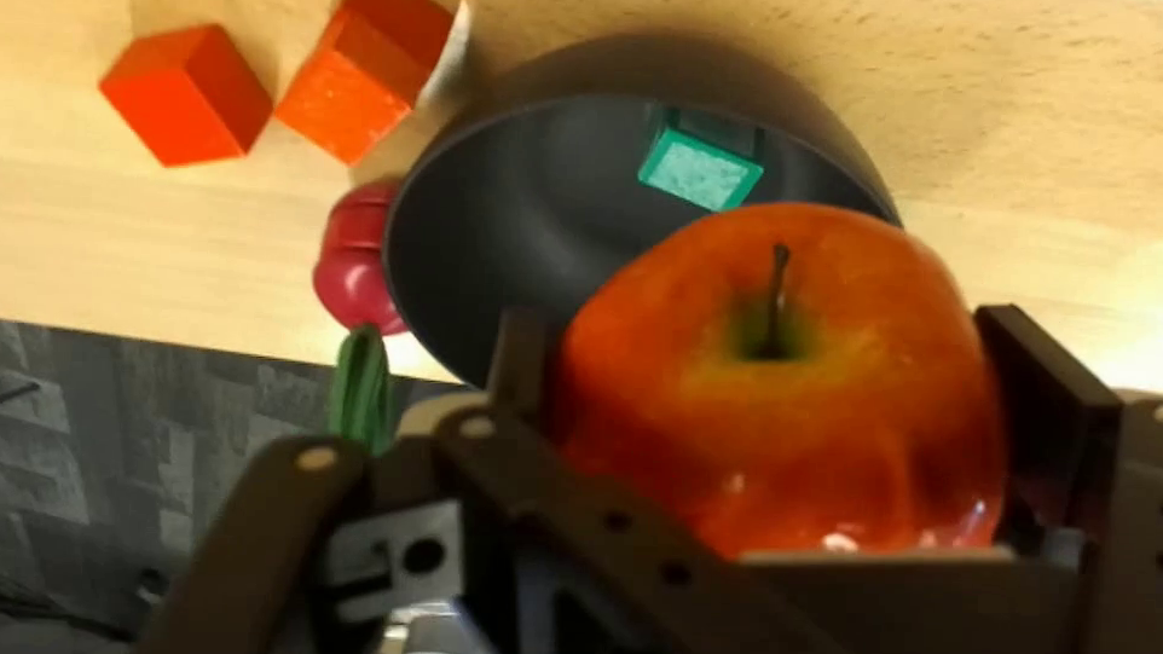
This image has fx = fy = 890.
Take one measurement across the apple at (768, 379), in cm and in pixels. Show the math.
Physical span ≈ 6.8 cm
Opposite edges: (555, 387), (993, 372)
Span in pixels = √((993 - 555)² + (387 - 372)²) = 438 px
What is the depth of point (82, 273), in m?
0.425
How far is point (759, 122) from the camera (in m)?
0.225
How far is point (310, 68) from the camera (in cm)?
25.4
